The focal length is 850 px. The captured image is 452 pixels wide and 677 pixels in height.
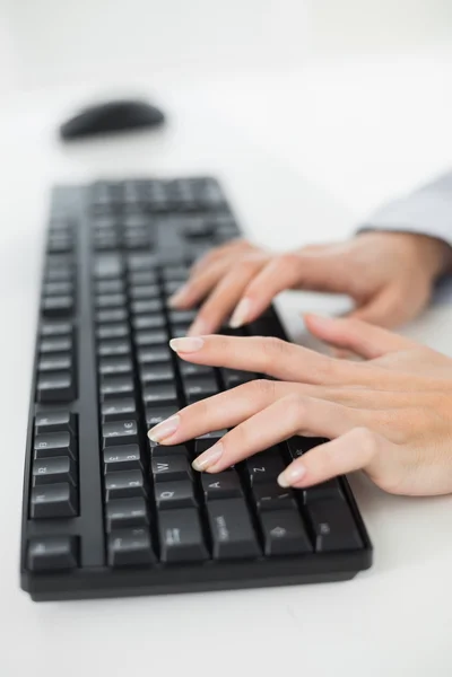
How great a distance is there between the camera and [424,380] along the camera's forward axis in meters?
0.49

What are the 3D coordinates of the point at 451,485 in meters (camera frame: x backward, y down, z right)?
(-0.42, 0.07, 0.11)

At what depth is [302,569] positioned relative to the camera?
368 mm

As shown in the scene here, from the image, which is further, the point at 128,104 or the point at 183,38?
the point at 183,38

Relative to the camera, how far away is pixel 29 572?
14.2 inches

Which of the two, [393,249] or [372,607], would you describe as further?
[393,249]

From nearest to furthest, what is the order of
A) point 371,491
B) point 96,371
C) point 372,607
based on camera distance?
point 372,607
point 371,491
point 96,371

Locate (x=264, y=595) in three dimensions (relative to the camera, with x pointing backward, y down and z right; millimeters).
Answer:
(-372, 113, 17)

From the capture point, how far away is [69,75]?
5.09ft

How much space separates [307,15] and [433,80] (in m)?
0.42

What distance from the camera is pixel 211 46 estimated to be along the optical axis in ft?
5.16

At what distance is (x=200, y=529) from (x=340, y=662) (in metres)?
0.08

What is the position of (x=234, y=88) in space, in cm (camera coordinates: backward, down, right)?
(-121, -36, 1)

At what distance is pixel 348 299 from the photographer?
0.66 metres

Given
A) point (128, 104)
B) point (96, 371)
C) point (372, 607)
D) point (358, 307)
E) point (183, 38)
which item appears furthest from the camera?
point (183, 38)

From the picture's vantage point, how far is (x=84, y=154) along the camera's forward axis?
982 millimetres

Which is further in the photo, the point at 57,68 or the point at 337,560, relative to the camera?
the point at 57,68

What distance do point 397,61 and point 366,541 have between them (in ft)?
3.43

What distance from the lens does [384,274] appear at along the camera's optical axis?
0.64m

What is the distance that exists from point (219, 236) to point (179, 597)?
0.39 metres

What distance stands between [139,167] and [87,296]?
1.16ft

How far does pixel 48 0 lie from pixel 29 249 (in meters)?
0.78

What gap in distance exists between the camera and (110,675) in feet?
1.10
